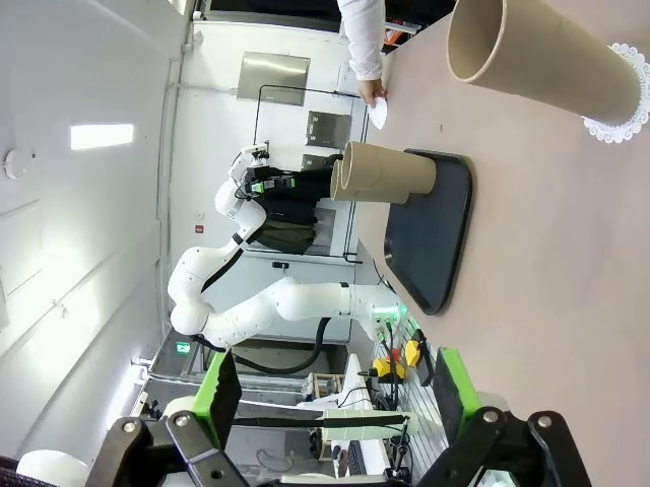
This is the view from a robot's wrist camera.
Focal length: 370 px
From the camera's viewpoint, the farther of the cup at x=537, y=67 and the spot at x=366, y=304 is the spot at x=366, y=304.
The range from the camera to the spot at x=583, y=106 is 0.22 meters.
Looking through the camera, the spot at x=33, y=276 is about 1.72 meters away.
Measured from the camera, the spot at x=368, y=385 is 1.21 meters away.
